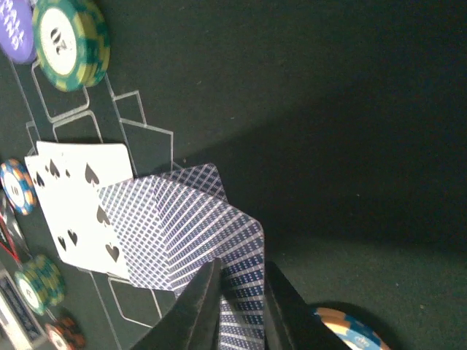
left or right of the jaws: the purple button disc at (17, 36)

left

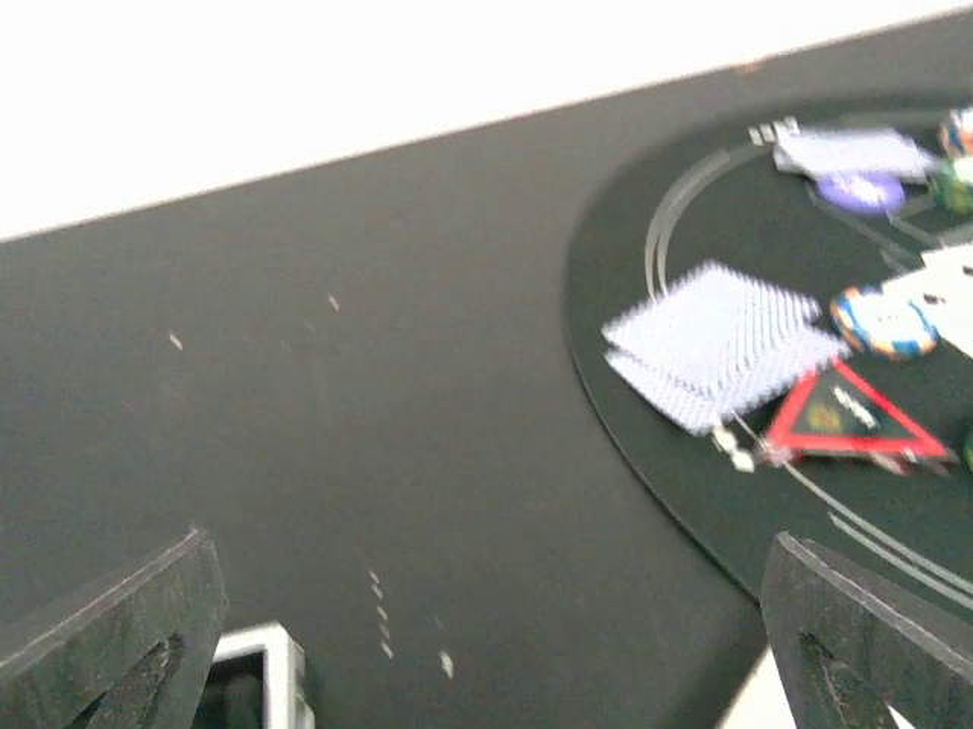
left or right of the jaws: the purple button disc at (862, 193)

right

